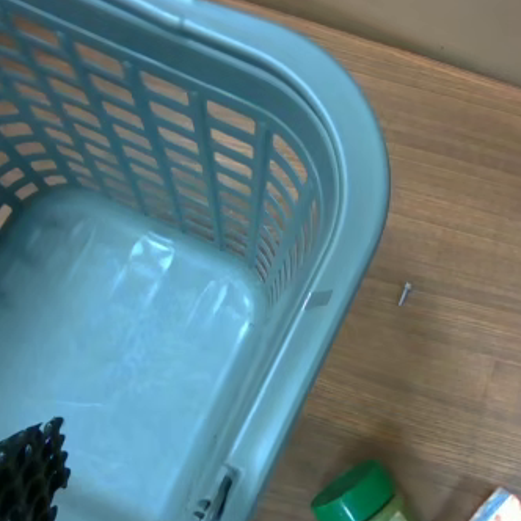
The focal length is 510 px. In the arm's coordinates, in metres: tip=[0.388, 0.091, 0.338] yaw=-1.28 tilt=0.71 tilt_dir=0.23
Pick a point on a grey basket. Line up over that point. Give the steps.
Grey basket: pixel (27, 115)
Going straight down, the gripper lands at: (292, 435)
Error right in the image ≈ -0.176 m
Error up in the image ≈ 0.195 m
Image right, in the arm's axes = (cos(yaw), sin(yaw)) = (cos(-1.28), sin(-1.28)) = (0.287, -0.958)
Image up, in the arm's axes = (-sin(yaw), cos(yaw)) = (0.958, 0.287)
Move = error right × image right + error up × image up = -0.176 × (0.287, -0.958) + 0.195 × (0.958, 0.287) = (0.136, 0.225) m
Goal = tip + move = (0.388, 0.091) + (0.136, 0.225) = (0.524, 0.316) m
Distance to move = √(0.136² + 0.225²) = 0.263 m
Lined up before the move (within 0.02 m)? 0.263 ≥ 0.02, so no
